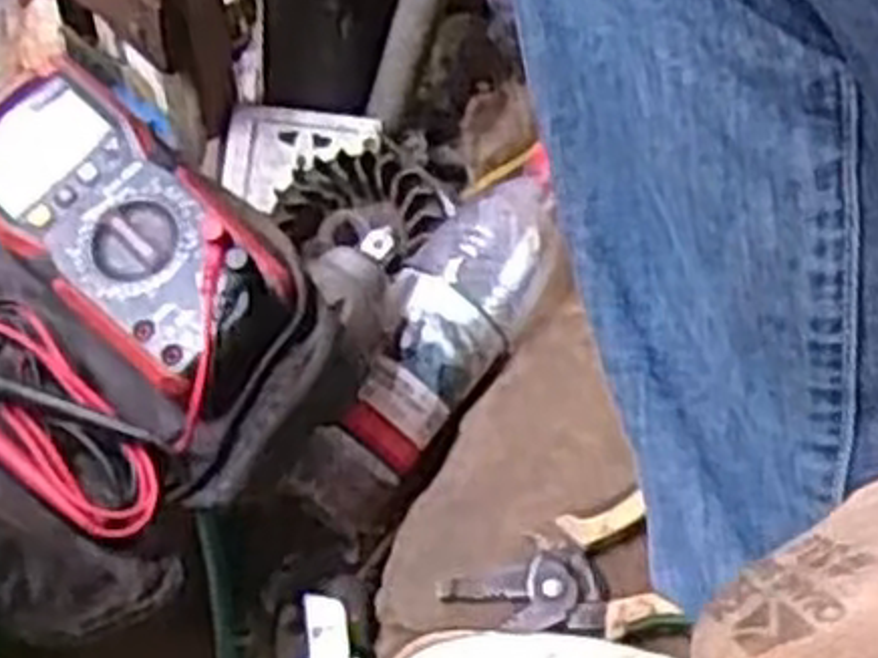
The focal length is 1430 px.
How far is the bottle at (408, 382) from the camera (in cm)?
70.9
